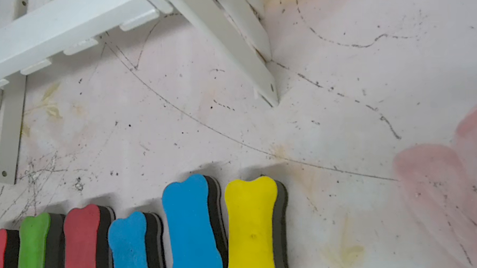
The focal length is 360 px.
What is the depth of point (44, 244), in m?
0.304
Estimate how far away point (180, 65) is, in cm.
31.4
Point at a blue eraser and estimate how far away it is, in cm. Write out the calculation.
Pixel: (190, 198)
Opposite edges: (169, 236), (223, 229)
Apparent size = sqrt((223 - 169)^2 + (236 - 229)^2) = 54 px
Real size: about 3.9 cm
Depth = focal length * real size / apparent size = 360 * 3.9 / 54 = 26.0 cm
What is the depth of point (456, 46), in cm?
22.0
